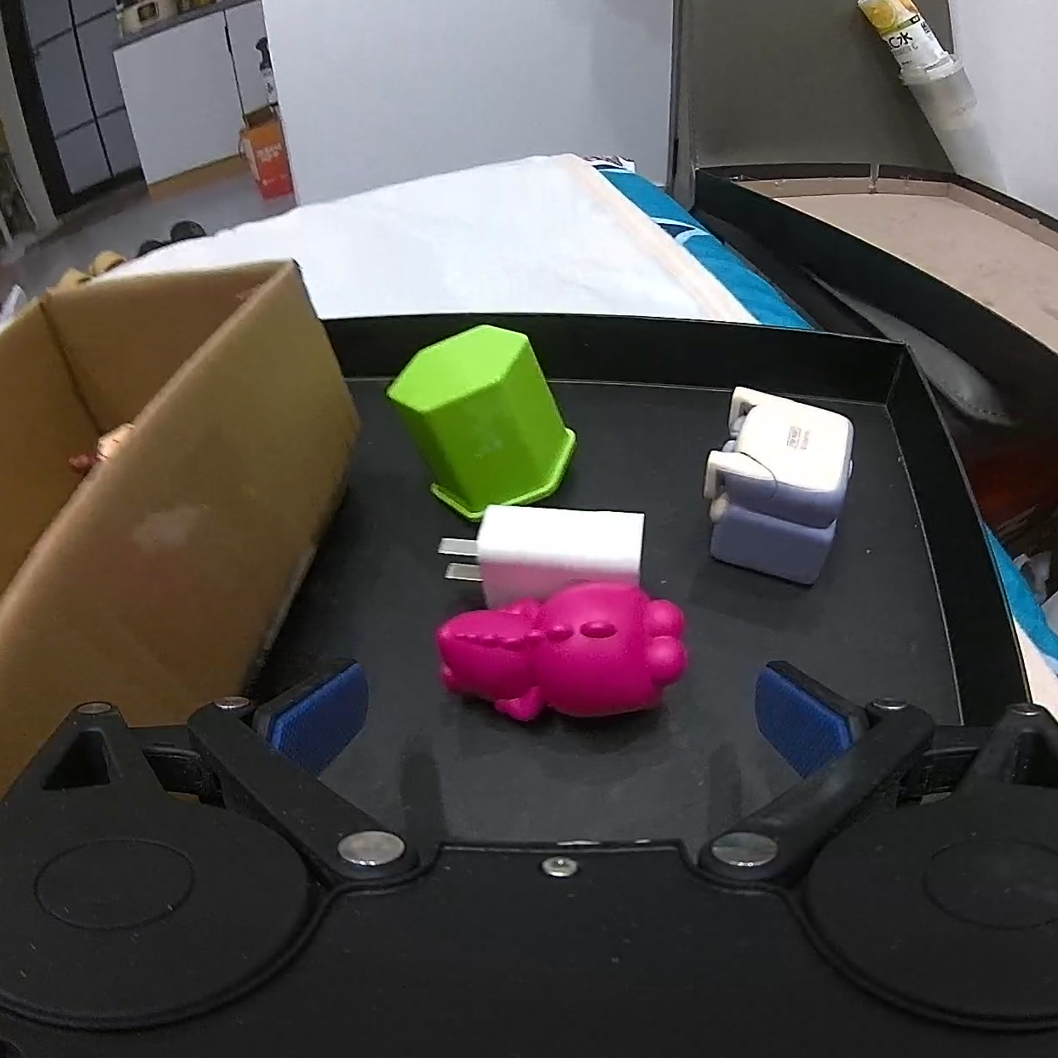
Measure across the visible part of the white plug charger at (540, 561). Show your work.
Actual size ≈ 2.5 cm
Endpoints: (538, 598), (543, 509)
Size in the image = √((543 - 538)² + (598 - 509)²) = 89 px
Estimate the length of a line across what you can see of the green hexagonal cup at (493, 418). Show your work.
Actual size ≈ 4.9 cm
Endpoints: (420, 453), (551, 391)
Size in the image = √((551 - 420)² + (453 - 391)²) = 145 px
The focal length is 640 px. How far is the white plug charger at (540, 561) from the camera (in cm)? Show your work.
Distance from the camera = focal length × actual size / size in the image = 640 × 2.5 / 89 = 18.0 cm
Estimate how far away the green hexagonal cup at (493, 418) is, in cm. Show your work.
Distance from the camera = focal length × actual size / size in the image = 640 × 4.9 / 145 = 21.6 cm
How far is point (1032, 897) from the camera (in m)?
0.04
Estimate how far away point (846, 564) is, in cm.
20.5
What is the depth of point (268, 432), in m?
0.16
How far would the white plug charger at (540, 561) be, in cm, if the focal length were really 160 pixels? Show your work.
Distance from the camera = focal length × actual size / size in the image = 160 × 2.5 / 89 = 4.5 cm
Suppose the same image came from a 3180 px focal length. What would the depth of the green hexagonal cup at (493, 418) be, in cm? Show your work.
Distance from the camera = focal length × actual size / size in the image = 3180 × 4.9 / 145 = 107.5 cm
